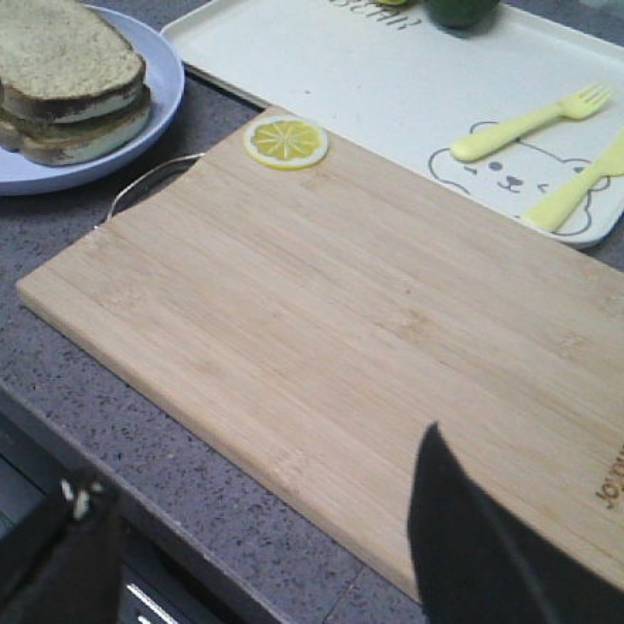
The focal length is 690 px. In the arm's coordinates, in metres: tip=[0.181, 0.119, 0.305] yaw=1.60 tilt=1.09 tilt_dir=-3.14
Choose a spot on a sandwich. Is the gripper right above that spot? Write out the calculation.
Sandwich: pixel (44, 74)
Where the gripper would land: below the image
Offset right in the image ≈ -0.126 m
Offset up in the image ≈ 0.365 m
Image right, in the arm's axes = (cos(yaw), sin(yaw)) = (cos(1.60), sin(1.60)) = (-0.029, 1.000)
Image up, in the arm's axes = (-sin(yaw), cos(yaw)) = (-1.000, -0.029)
Move = offset right × image right + offset up × image up = -0.126 × (-0.029, 1.000) + 0.365 × (-1.000, -0.029) = (-0.361, -0.137) m
Goal = tip + move = (0.181, 0.119) + (-0.361, -0.137) = (-0.180, -0.018) m
Length of the move = √((-0.361)² + (-0.137)²) = 0.386 m
Lined up (within 0.02 m)? 0.386 ≥ 0.02, so no
